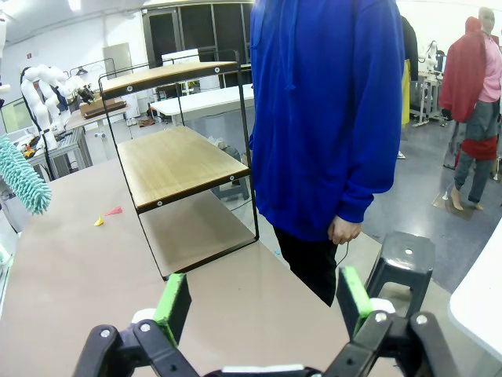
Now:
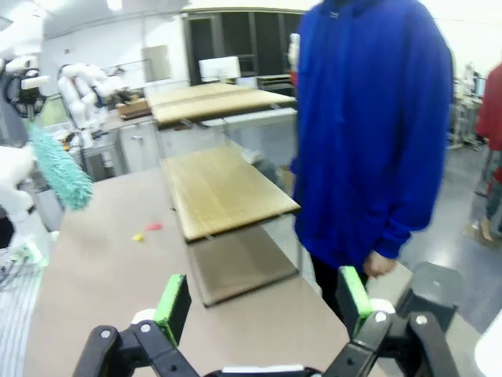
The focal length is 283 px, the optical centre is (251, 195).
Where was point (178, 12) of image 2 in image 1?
[139, 8]
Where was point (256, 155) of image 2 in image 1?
[220, 142]
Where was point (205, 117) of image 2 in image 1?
[146, 82]
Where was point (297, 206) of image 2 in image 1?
[247, 168]
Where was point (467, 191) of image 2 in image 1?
[435, 165]
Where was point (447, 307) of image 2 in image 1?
[421, 273]
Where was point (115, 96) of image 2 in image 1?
[78, 96]
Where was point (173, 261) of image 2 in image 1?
[134, 241]
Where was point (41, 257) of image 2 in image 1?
[9, 256]
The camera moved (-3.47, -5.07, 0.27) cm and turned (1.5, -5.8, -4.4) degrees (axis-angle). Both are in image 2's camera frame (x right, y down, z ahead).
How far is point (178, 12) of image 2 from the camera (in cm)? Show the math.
Same point in image 1: (139, 8)
Lens distortion: too large to triangulate
Depth by eye ~ 531.7 cm
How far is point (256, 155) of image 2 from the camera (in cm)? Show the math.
Same point in image 1: (220, 142)
Lens distortion: small
Without the rotation = (220, 142) rotated by (-1.5, 5.8, 4.4) degrees = (253, 149)
Shift in y = 149 - 155 = -6 px, too small to triangulate
Depth by eye ~ 235.1 cm
